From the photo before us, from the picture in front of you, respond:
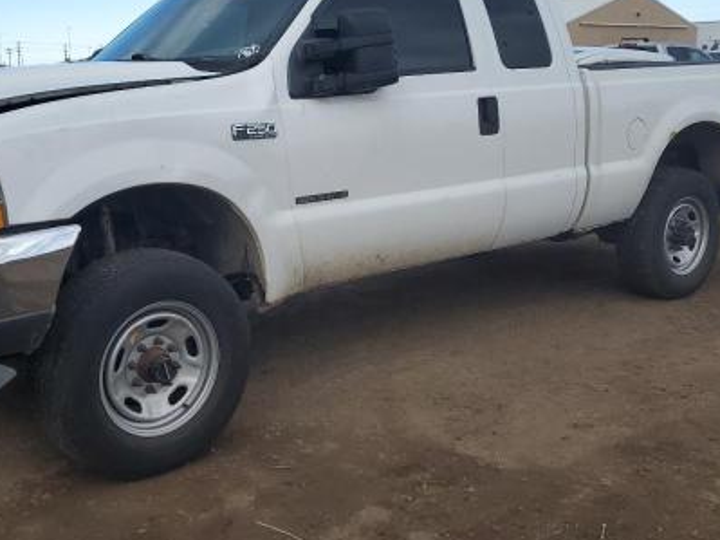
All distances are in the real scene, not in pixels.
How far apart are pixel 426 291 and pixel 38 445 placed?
3.05 metres

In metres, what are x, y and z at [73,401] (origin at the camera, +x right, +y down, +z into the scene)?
(-1.03, 0.47, 3.28)

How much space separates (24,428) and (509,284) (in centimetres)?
356

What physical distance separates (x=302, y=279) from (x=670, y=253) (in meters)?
3.05

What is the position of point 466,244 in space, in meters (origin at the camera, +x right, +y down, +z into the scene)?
(0.54, -0.13, 4.79)

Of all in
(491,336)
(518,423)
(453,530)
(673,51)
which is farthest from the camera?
(673,51)

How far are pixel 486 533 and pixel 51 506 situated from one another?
62.0 inches

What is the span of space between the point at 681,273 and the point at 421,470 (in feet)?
10.5

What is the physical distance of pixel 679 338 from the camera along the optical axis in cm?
537

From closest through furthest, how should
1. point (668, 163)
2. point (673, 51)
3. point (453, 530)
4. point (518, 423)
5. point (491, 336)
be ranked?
point (453, 530) < point (518, 423) < point (491, 336) < point (668, 163) < point (673, 51)

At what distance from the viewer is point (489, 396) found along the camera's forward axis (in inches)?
175

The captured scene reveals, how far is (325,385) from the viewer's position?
460 cm

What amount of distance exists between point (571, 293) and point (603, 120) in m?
1.37

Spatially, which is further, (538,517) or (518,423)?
(518,423)

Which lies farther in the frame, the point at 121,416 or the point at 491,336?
the point at 491,336

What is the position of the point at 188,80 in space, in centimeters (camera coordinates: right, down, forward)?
(-70, -77, 368)

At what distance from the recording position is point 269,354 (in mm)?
5067

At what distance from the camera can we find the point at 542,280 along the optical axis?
261 inches

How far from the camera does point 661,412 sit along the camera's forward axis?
427cm

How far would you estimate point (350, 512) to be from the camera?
335 cm

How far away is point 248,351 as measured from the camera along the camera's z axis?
3.78 m

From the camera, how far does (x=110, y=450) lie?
3.42 meters

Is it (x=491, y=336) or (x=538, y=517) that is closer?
(x=538, y=517)
